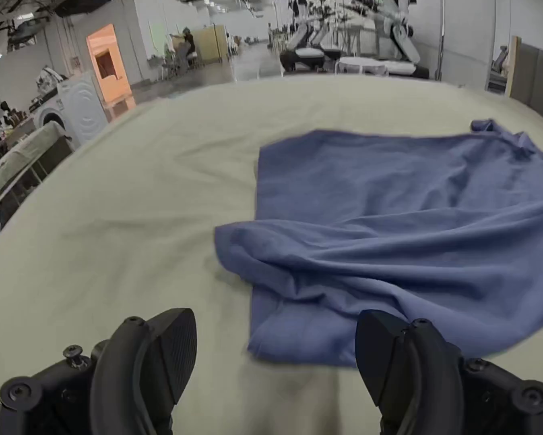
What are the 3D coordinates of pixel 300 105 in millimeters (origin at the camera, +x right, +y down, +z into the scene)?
(66, -255, 476)

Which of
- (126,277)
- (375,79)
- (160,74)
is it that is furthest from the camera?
(160,74)

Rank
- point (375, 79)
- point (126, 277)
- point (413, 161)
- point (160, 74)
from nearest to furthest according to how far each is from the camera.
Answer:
point (126, 277)
point (413, 161)
point (375, 79)
point (160, 74)

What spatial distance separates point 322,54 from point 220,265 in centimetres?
393.8

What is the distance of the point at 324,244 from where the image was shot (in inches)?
6.66

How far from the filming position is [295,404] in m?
0.108

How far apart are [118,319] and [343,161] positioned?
297 mm

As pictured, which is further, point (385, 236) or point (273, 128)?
point (273, 128)

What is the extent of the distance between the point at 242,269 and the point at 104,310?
0.143 metres

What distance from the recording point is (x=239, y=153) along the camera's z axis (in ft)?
1.078

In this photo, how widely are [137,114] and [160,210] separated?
26.79 inches

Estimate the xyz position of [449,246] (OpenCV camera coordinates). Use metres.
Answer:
(0.141, 0.024, 0.144)

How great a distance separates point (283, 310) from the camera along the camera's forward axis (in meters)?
0.155

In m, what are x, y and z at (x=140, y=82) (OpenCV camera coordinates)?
(-3.999, -4.032, 5.396)

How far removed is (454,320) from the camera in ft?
0.362

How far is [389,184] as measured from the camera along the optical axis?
8.95 inches

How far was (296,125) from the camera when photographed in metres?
0.382

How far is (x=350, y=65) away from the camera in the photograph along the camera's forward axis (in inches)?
46.92

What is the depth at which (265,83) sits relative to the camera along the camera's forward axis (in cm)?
71.4

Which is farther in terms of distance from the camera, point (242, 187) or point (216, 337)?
point (242, 187)

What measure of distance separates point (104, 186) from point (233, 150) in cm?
23.7

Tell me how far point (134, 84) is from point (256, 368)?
25.921ft

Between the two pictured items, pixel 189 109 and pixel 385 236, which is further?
pixel 189 109
